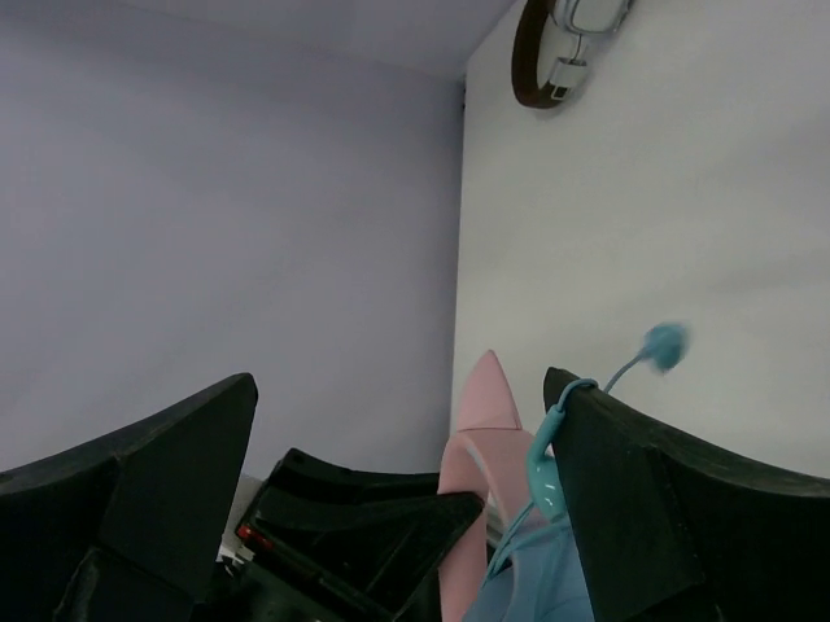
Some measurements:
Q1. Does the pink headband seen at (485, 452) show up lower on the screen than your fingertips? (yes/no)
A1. yes

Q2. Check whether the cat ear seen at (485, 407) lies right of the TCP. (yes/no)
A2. yes

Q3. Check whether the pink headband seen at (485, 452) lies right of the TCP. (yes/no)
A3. yes

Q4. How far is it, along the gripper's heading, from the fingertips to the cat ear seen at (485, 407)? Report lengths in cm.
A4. 4 cm

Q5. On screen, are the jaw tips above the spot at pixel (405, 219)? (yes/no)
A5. no

